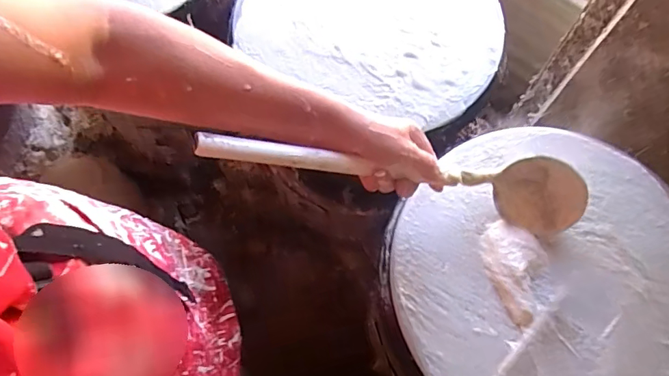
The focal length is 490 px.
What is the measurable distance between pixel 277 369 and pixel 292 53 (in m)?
0.872

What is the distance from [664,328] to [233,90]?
0.514 meters

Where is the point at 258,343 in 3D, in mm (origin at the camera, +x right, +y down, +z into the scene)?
(-198, 404, 1276)

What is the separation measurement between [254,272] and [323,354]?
1.010ft

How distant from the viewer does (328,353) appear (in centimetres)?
130.7

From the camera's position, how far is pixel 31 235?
0.399 m

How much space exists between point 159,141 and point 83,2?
73.0 cm

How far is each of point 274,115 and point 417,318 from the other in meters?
0.275

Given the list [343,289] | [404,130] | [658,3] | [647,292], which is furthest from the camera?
[343,289]

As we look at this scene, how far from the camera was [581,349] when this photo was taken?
1.711ft

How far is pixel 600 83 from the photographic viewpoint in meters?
0.921

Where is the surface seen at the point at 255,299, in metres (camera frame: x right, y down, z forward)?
(-0.222, 0.314, 1.379)

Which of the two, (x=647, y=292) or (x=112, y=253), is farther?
(x=647, y=292)

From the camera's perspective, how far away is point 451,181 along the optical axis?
1.669 feet

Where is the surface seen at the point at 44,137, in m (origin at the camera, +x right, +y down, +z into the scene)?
(-0.703, -0.124, 1.192)

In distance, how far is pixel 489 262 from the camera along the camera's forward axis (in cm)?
55.1

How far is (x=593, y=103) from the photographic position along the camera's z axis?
3.165 ft

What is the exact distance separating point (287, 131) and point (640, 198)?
444 mm

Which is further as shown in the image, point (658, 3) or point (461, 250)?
point (658, 3)

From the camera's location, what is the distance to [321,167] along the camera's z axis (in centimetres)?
45.2

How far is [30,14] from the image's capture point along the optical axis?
0.981ft

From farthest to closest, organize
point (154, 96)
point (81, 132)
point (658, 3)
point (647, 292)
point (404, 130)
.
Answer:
point (81, 132) > point (658, 3) > point (647, 292) > point (404, 130) > point (154, 96)

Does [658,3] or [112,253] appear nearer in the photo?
[112,253]
